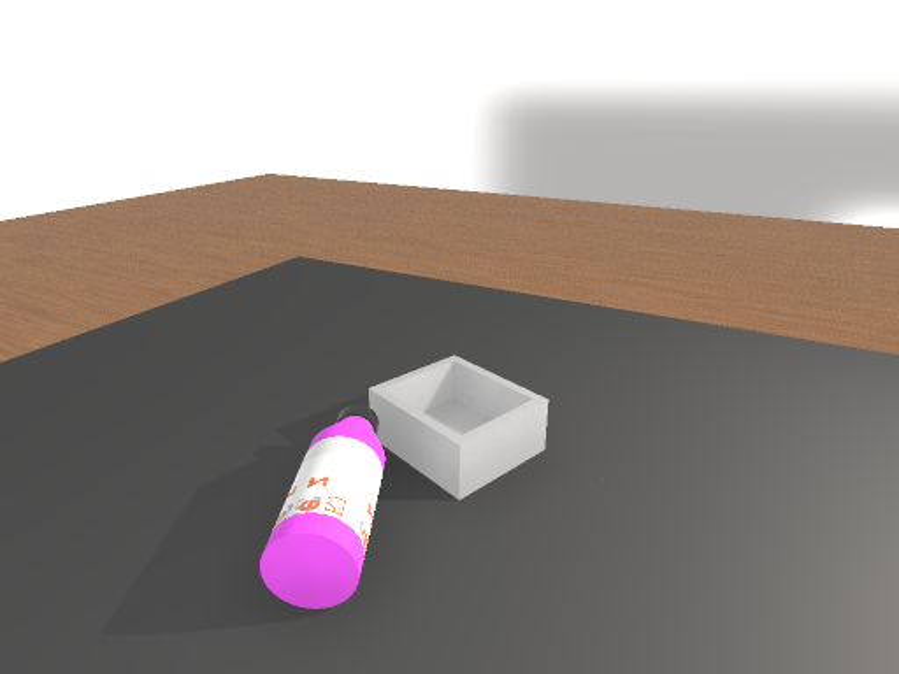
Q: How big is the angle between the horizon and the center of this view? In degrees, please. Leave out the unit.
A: 23
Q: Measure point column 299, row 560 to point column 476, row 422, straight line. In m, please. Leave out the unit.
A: 0.20
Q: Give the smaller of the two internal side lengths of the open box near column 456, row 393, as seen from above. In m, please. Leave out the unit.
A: 0.07
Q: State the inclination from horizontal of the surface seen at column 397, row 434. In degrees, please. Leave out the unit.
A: 90
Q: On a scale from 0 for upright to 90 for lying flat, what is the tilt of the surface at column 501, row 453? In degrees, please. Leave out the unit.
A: 0
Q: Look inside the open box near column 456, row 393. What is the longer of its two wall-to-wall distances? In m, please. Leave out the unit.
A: 0.09
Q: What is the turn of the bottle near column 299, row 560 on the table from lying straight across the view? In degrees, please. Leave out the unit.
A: 88
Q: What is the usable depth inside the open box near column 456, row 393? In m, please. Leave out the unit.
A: 0.04
